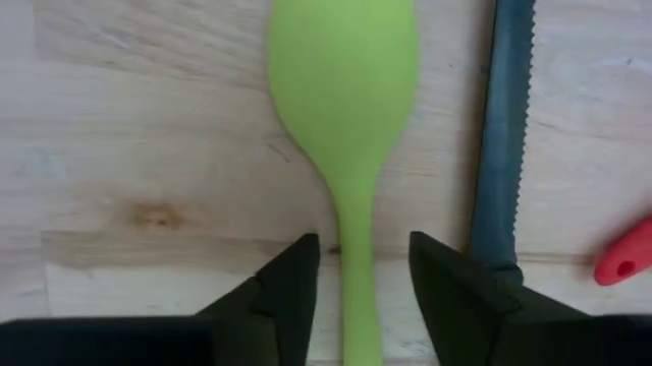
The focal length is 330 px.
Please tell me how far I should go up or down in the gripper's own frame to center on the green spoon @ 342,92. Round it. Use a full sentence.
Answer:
Looking through the wrist camera, the vertical separation between the gripper's forward line and the green spoon @ 342,92 is 5 centimetres up.
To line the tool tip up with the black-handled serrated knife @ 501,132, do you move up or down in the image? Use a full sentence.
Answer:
In image space, the end effector points at the black-handled serrated knife @ 501,132 after moving up.
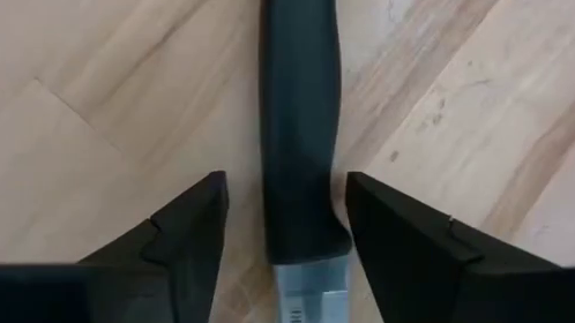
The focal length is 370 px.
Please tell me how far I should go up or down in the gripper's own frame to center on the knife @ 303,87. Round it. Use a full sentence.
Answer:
Looking through the wrist camera, the vertical separation between the gripper's forward line and the knife @ 303,87 is 3 centimetres up.
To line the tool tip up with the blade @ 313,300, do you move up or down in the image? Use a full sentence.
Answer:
In image space, the end effector points at the blade @ 313,300 after moving down.
